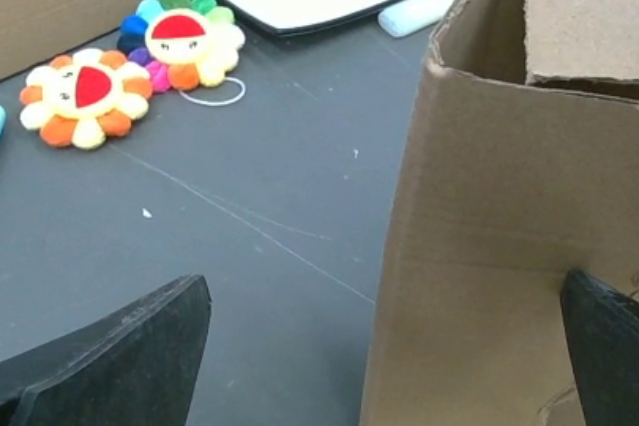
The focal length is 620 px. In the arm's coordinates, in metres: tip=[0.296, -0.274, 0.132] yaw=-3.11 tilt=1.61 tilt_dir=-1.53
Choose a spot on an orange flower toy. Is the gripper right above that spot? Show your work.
Orange flower toy: pixel (84, 98)
Going straight down, the gripper lands at: (382, 285)
Offset right in the picture ≈ -0.152 m
Offset up in the picture ≈ 0.171 m
Picture right, in the arm's axes = (cos(yaw), sin(yaw)) = (cos(-3.11), sin(-3.11)) = (-1.000, -0.032)
Picture up, in the arm's axes = (-sin(yaw), cos(yaw)) = (0.032, -1.000)
Move = offset right * picture right + offset up * picture up = -0.152 * (-1.000, -0.032) + 0.171 * (0.032, -1.000) = (0.157, -0.166) m
Target = tip + move = (0.296, -0.274) + (0.157, -0.166) = (0.453, -0.440) m
Length of the move = sqrt(0.157^2 + (-0.166)^2) = 0.228 m
Lined up (within 0.02 m)? 0.228 >= 0.02, so no
